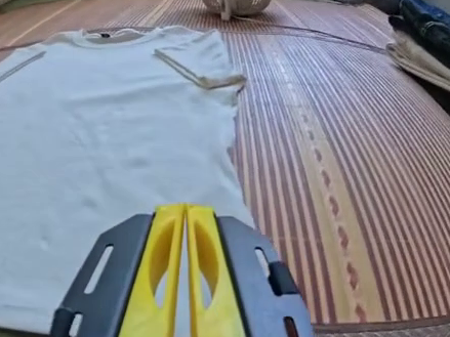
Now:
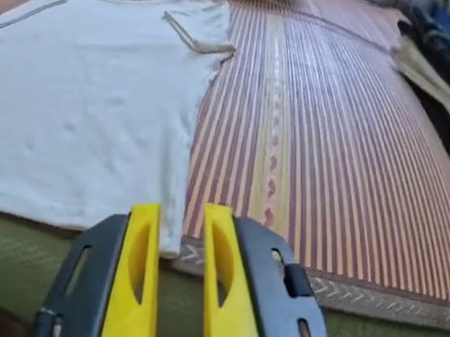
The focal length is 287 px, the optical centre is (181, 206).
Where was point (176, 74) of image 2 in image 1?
[194, 117]
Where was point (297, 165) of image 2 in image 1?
[359, 201]
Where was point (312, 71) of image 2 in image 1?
[328, 88]
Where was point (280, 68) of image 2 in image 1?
[296, 91]
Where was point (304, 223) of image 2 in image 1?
[389, 269]
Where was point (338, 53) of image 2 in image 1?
[342, 63]
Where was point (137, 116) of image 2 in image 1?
[168, 178]
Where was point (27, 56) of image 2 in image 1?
[16, 123]
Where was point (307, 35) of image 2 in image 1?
[305, 50]
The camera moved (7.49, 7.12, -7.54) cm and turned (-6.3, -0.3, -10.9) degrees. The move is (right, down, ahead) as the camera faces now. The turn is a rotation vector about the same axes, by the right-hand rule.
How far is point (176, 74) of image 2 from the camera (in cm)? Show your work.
Match in image 1: (194, 117)
Lens distortion: too large to triangulate
Depth by eye ≈ 58.6 cm
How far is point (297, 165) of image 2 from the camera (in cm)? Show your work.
Match in image 1: (359, 201)
Lens distortion: too large to triangulate
Depth by eye ≈ 46.0 cm
